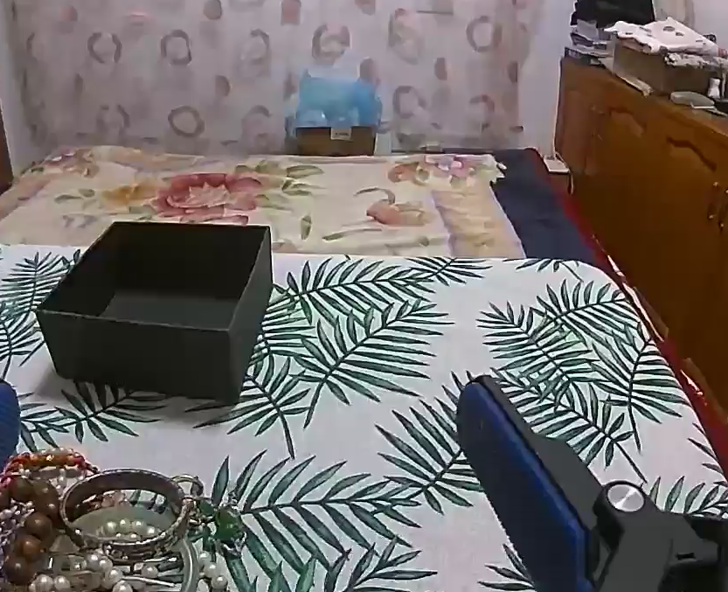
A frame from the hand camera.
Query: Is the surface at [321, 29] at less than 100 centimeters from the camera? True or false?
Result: false
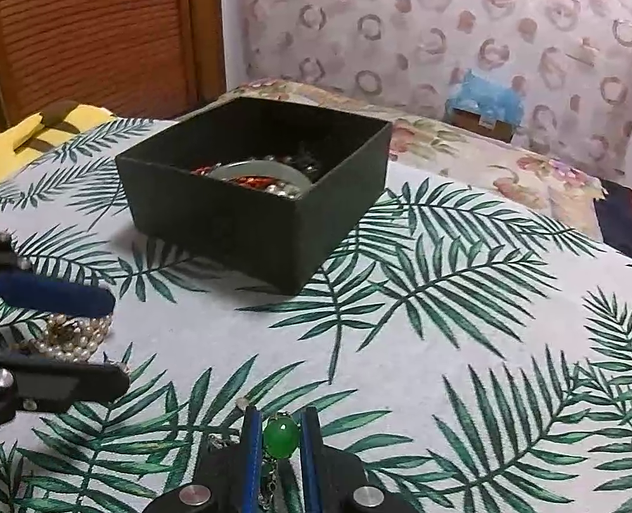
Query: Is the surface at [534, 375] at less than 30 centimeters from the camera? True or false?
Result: true
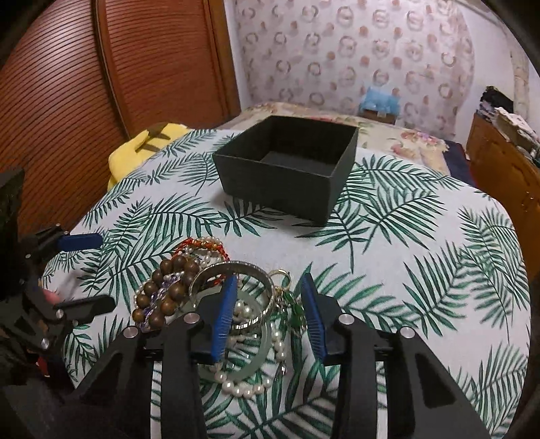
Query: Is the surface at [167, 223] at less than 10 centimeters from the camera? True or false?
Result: false
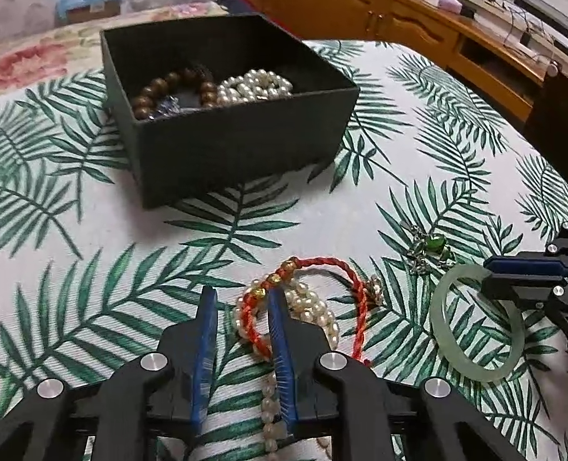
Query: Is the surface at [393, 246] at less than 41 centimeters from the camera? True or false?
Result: true
